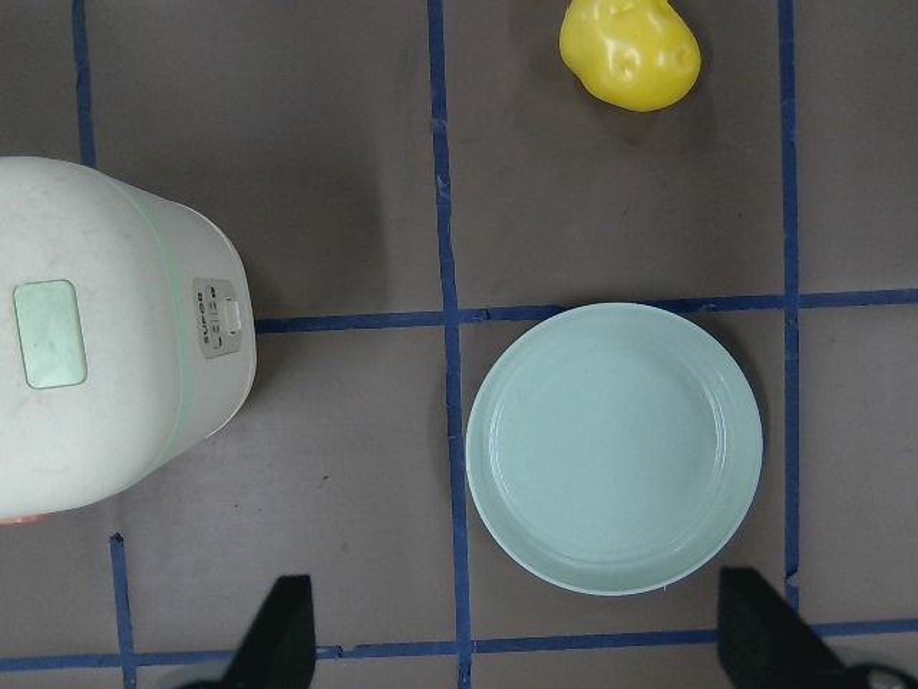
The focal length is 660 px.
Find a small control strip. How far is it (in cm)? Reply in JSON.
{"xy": [218, 315], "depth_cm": 36.7}
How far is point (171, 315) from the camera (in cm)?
31.0
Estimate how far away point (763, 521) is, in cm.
47.3
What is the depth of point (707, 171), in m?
0.45
